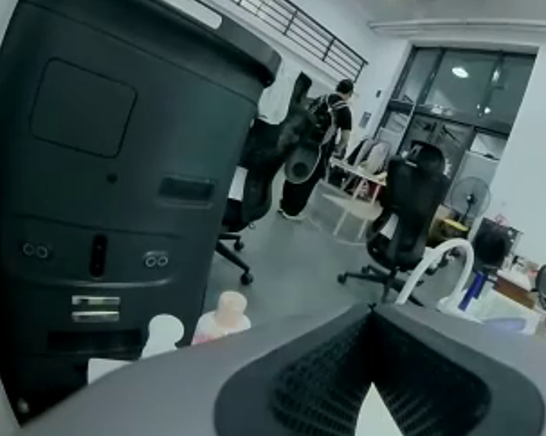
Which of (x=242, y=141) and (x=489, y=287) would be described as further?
(x=489, y=287)

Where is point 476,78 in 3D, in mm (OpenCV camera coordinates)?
(3919, -2796, 3848)

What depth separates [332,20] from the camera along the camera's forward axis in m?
5.392

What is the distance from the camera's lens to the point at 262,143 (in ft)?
4.078

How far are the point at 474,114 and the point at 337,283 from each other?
4.543 meters

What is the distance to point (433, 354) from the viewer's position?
7.0cm

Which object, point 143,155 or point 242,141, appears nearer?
point 143,155

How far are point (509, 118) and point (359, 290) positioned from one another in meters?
4.391

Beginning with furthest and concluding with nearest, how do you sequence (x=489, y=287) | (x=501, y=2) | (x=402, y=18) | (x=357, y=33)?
(x=357, y=33), (x=402, y=18), (x=501, y=2), (x=489, y=287)

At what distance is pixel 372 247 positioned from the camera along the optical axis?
67.85 inches

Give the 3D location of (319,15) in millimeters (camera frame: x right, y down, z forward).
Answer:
(762, -4674, 5215)

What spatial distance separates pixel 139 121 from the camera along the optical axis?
0.450 m

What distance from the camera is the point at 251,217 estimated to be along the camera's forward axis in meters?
1.400

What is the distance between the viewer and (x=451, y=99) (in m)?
4.327

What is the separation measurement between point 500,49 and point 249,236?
225.60 inches

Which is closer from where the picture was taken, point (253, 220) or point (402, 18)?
point (253, 220)

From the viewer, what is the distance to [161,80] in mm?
432

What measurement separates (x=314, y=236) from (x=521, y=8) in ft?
17.986

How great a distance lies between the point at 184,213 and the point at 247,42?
1.153 ft

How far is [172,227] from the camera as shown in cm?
58.2

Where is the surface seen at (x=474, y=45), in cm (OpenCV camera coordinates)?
(392.7, -356.6, 373.6)

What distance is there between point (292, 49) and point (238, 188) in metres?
5.454

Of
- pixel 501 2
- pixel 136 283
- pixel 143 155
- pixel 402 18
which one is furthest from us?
pixel 402 18
